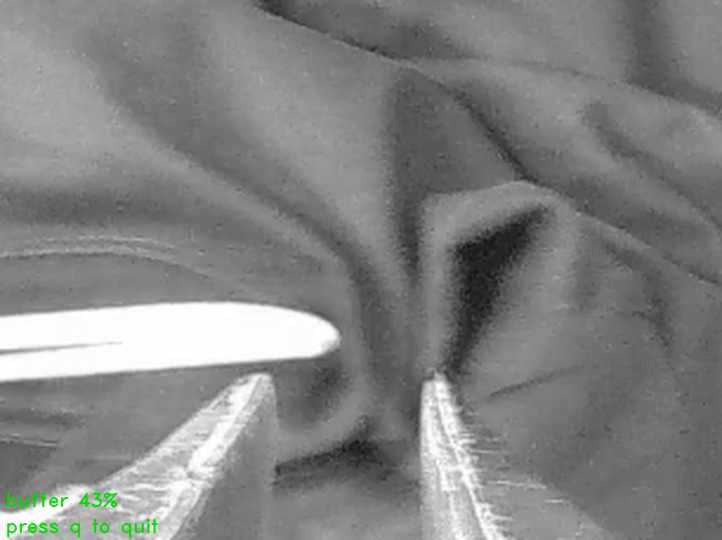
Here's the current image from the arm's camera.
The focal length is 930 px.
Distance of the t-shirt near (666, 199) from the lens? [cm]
22.5
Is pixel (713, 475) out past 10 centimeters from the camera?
yes
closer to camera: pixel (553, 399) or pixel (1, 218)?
pixel (553, 399)
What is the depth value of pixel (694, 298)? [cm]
21.3
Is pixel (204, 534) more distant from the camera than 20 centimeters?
no
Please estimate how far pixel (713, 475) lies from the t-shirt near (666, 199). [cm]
6.6
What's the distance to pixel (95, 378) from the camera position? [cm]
22.0
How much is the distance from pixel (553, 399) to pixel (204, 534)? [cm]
12.7
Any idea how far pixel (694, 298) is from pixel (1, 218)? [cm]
17.3
